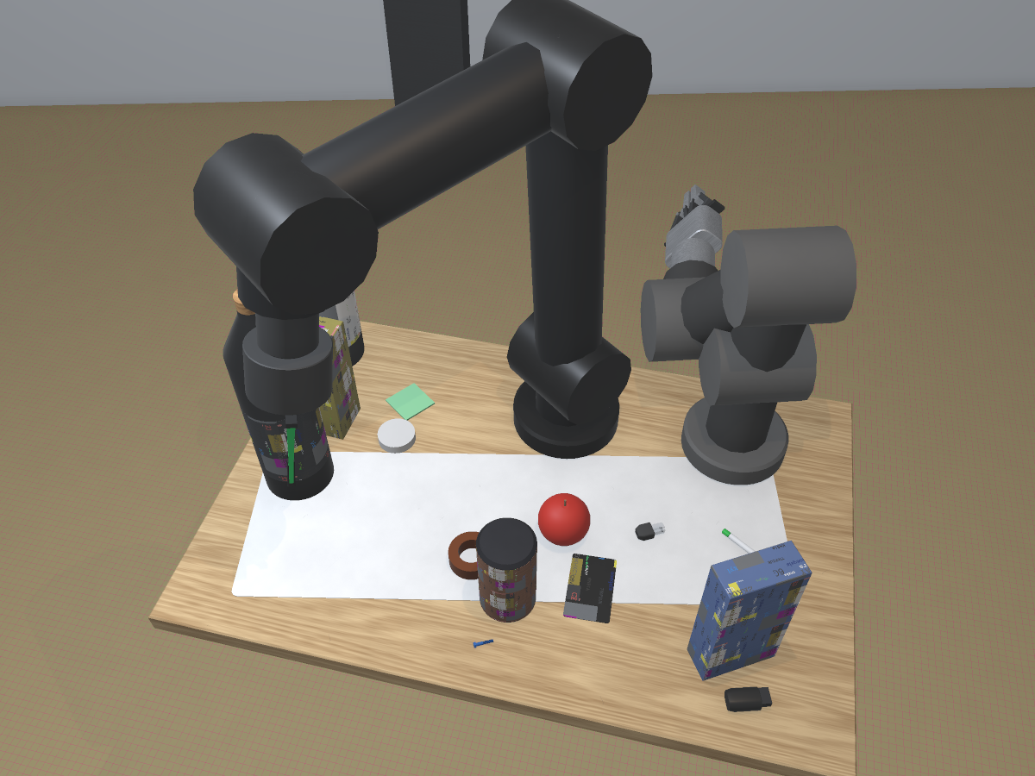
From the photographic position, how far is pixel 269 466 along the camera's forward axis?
1112 mm

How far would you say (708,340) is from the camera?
1.089m

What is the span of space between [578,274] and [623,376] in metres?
0.204

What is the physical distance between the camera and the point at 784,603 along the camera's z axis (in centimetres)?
91.2

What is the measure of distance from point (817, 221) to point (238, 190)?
7.876 ft

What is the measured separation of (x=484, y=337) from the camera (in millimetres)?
2456

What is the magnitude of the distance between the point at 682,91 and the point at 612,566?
8.596 feet

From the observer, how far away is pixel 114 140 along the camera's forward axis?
312.2cm

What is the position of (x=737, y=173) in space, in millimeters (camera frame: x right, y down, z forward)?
(720, -703, 2973)

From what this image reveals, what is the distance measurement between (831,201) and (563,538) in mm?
2166

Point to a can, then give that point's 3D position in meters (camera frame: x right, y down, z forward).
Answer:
(507, 569), at (-0.010, 0.191, 0.952)

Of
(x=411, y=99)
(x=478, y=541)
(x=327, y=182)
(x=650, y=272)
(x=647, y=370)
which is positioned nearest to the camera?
(x=327, y=182)

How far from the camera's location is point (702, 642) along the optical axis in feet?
3.160

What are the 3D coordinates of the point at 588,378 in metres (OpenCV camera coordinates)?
(0.086, -0.011, 1.100)

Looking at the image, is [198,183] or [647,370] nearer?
[198,183]

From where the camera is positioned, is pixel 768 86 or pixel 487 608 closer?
pixel 487 608

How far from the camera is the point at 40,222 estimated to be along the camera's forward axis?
2807mm

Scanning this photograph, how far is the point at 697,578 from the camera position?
107.9 cm
